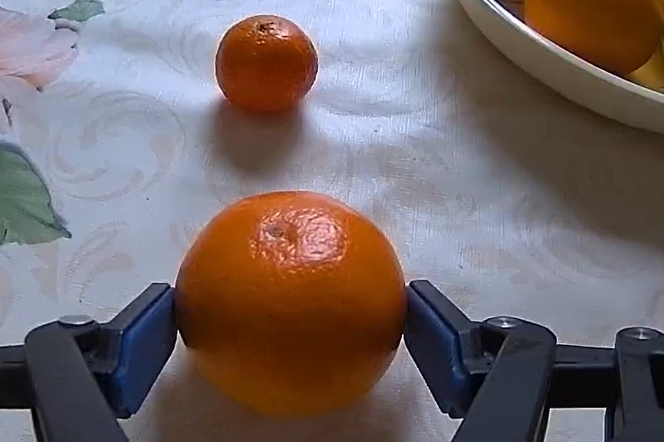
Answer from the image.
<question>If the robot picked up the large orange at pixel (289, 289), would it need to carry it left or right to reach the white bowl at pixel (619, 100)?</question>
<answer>Right.</answer>
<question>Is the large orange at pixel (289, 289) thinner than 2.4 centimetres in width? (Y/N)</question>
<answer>N.</answer>
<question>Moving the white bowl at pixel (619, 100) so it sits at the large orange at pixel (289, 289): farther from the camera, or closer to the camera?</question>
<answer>Closer.</answer>
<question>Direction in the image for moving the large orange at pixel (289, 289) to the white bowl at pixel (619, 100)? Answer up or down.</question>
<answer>Up.</answer>
